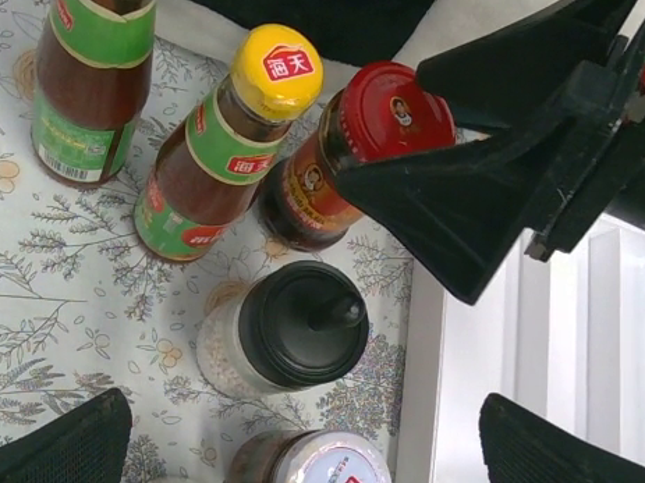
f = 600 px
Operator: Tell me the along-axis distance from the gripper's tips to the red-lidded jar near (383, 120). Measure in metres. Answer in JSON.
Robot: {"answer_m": 0.186}
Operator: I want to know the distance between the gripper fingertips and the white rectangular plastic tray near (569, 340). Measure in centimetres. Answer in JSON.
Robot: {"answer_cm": 42.9}
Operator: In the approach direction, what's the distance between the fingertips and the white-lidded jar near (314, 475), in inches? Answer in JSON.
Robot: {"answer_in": 2.0}
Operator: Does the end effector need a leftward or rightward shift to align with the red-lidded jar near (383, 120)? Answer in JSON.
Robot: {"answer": "right"}
